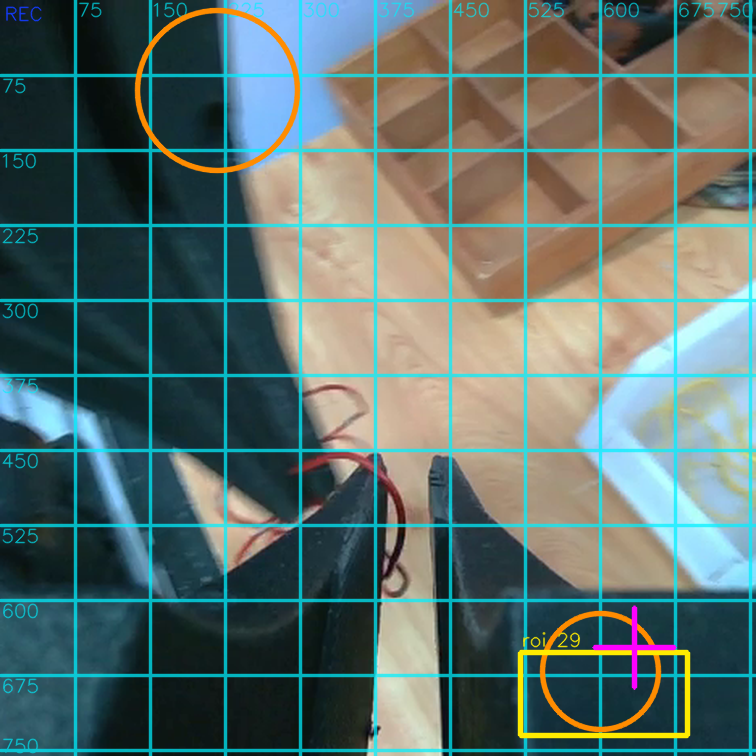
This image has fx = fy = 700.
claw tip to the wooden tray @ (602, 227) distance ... 36.2 cm.
